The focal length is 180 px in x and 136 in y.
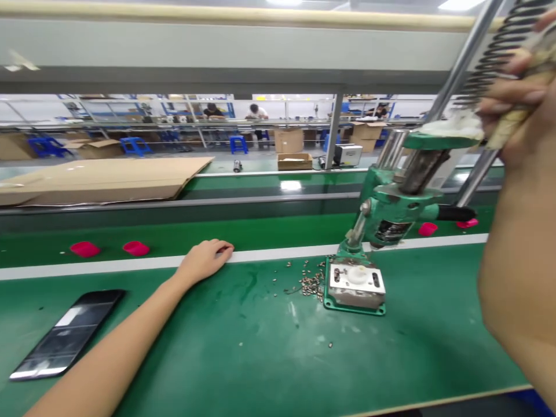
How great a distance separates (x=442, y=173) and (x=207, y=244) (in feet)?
1.75

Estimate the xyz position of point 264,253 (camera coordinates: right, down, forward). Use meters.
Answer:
(-0.033, 0.156, 0.482)

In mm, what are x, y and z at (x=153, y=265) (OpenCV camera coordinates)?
(-262, 160, 414)

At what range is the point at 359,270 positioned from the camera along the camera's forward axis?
0.32m

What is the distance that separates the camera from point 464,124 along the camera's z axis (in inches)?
4.55

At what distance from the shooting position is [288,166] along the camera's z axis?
1.02 m

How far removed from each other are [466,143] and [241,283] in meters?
0.45

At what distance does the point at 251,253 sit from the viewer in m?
0.48

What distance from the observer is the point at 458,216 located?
0.20 m

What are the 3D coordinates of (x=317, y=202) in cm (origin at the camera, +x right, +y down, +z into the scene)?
(27.5, -5.2, 120.9)

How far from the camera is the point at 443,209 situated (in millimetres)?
196

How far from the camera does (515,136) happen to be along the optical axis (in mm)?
145

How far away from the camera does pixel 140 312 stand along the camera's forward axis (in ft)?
1.03

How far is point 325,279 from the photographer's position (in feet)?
1.25
